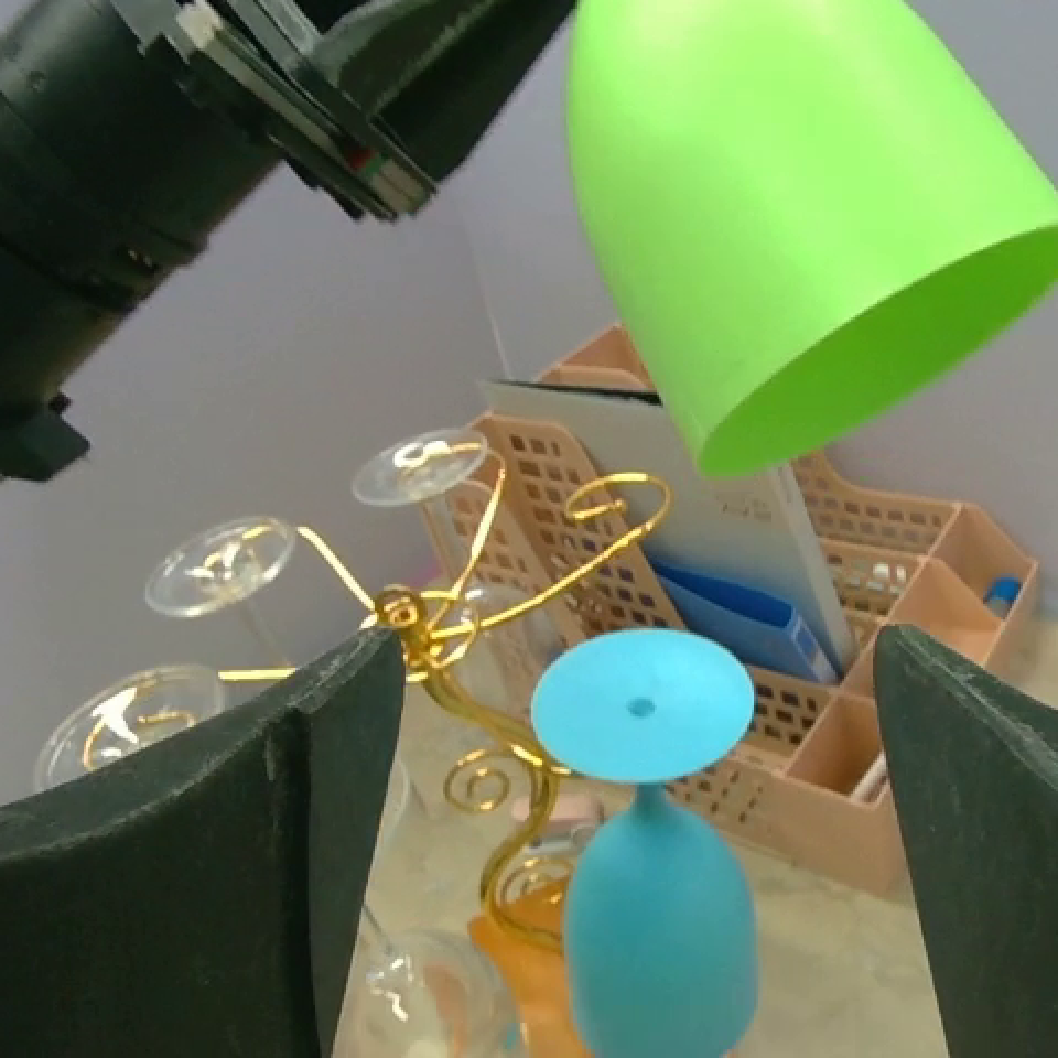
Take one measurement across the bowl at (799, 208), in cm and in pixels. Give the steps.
Physical span ≈ 7.1 cm
Opposite edges: (601, 276), (971, 79)
Apparent span = √((971 - 601)² + (276 - 79)²) = 419 px
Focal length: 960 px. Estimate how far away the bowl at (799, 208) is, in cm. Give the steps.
Distance from the camera = focal length × physical span / apparent span = 960 × 7.1 / 419 = 16.3 cm
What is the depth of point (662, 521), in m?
0.659
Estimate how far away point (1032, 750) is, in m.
0.093
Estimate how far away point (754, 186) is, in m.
0.152
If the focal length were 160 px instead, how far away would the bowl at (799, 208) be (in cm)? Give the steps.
Distance from the camera = focal length × physical span / apparent span = 160 × 7.1 / 419 = 2.7 cm
